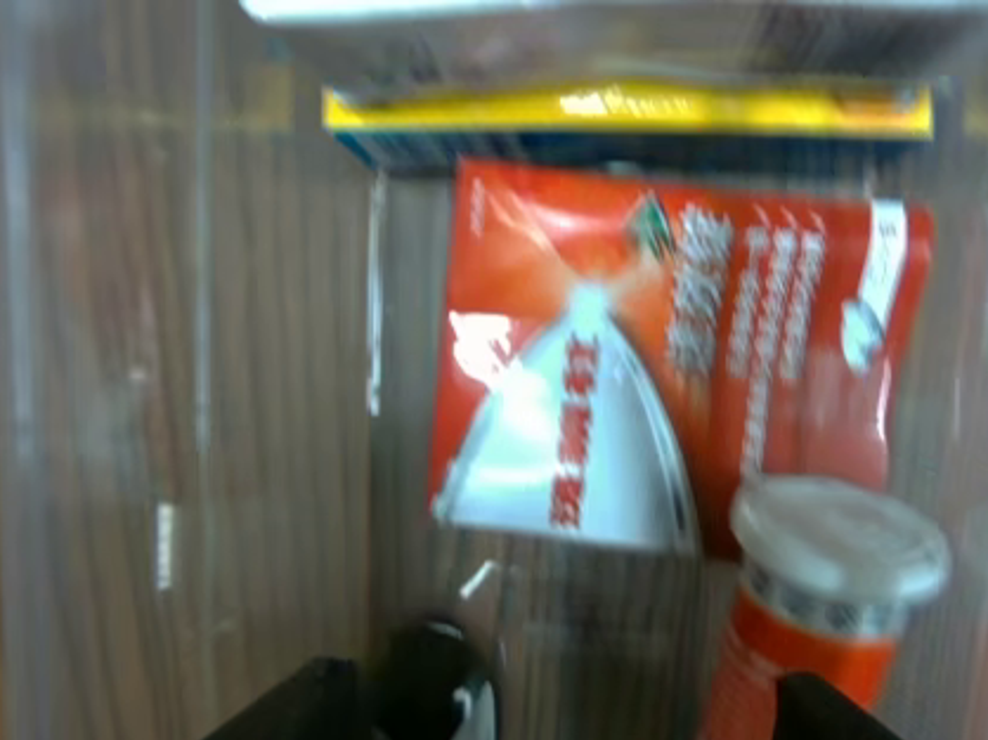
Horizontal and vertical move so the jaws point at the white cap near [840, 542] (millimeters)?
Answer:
Right by 44 mm, then up by 3 mm.
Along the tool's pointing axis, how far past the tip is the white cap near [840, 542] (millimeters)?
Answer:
29 mm.
